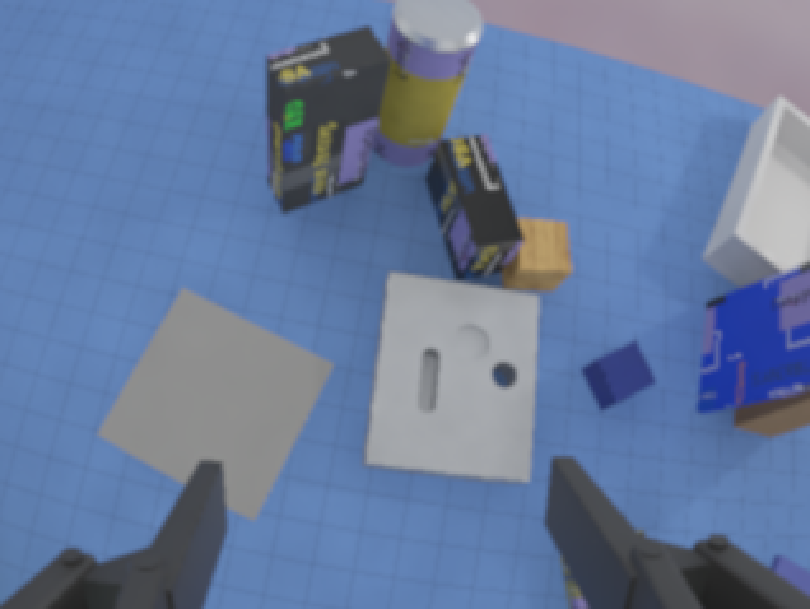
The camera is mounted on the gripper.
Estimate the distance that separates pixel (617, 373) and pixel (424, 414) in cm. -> 12.9
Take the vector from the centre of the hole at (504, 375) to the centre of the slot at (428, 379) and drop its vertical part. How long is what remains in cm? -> 4.8
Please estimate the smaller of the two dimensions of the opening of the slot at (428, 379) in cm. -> 1.1
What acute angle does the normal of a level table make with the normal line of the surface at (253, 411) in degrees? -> 0
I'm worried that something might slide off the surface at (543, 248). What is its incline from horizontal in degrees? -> 0
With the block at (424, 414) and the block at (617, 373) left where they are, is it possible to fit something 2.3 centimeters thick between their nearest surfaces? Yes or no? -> yes
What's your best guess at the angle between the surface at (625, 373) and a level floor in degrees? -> 0
